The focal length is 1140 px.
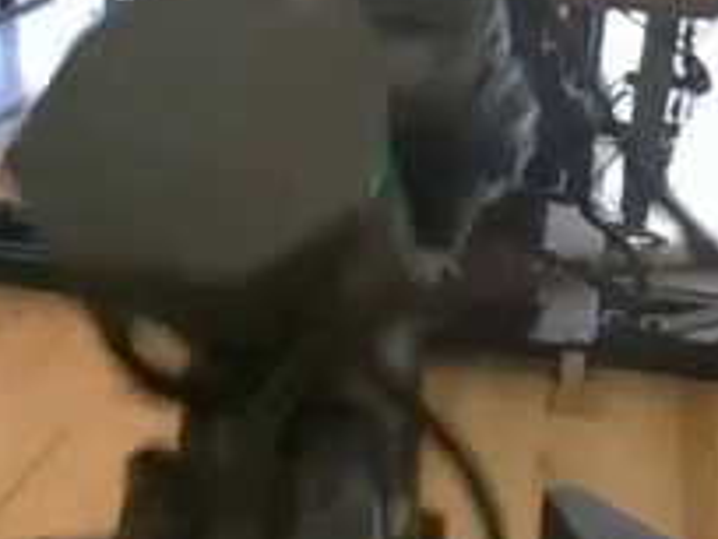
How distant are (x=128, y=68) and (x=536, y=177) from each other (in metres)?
0.454

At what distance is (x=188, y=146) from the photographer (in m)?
0.185

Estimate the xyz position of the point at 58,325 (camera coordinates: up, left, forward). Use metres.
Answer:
(-0.032, 0.169, 0.641)

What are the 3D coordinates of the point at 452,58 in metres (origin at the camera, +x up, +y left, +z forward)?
(0.048, -0.022, 0.267)

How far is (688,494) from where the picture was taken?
51.1 cm

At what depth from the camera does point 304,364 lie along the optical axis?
211mm

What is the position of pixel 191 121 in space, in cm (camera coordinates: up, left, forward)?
(2.4, 2.7, 18.7)

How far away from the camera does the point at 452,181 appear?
0.850 ft

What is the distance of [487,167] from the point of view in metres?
0.270

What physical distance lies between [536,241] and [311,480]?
446 millimetres

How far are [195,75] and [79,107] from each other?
0.020 meters

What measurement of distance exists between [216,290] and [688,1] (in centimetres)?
168.7

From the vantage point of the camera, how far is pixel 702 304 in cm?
63.9

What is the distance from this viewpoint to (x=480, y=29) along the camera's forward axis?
279 mm

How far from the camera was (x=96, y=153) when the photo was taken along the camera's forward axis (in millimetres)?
186

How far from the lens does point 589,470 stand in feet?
1.727
